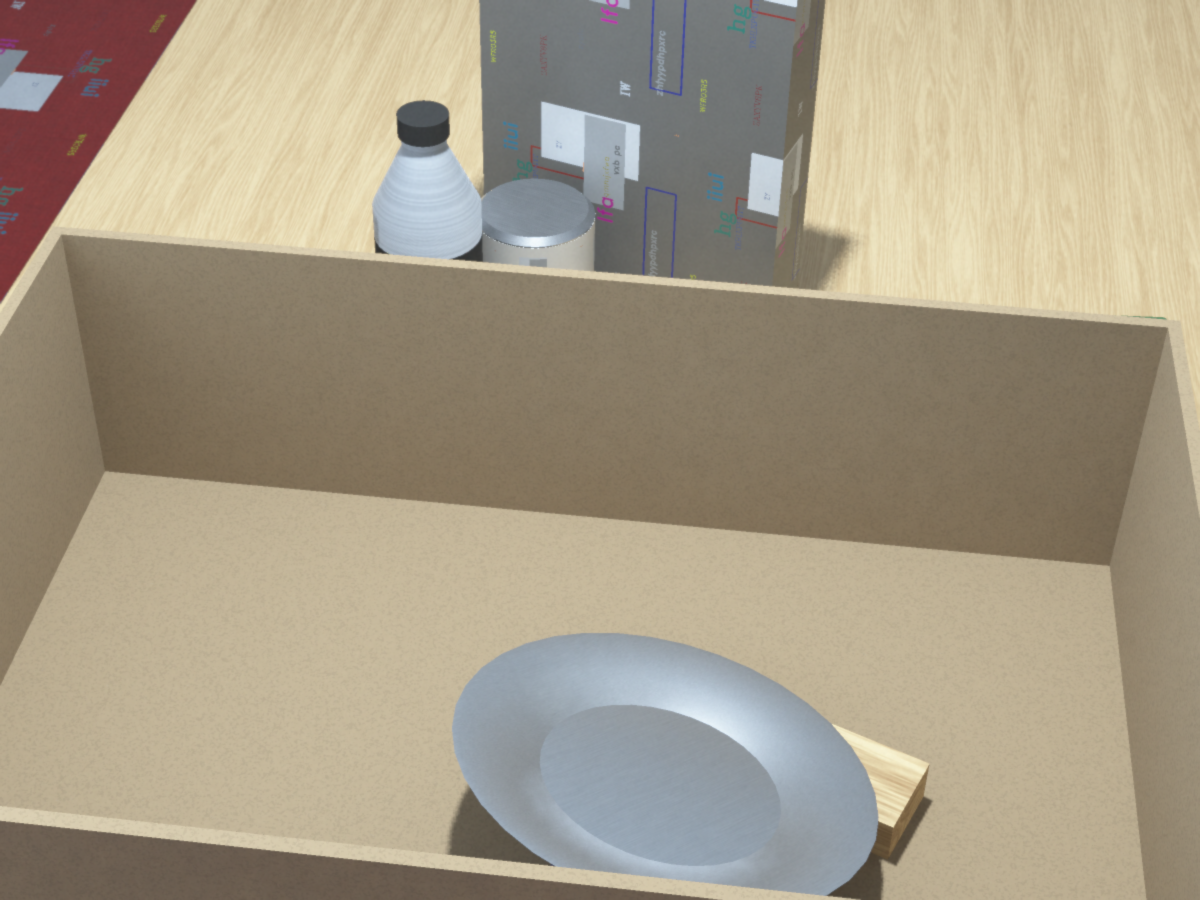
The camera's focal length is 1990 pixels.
The surface at <285, 159> closer than the surface at <243, 358>?

no

Compare the plate at <663, 765> with the surface at <857, 577>: which one is closer to the camera?

the plate at <663, 765>

Which has the larger depth value, the surface at <295, 831> or the surface at <931, 577>?

the surface at <931, 577>

Which is closer to the camera if you compare the surface at <219, 165> and the surface at <1154, 345>?

the surface at <1154, 345>

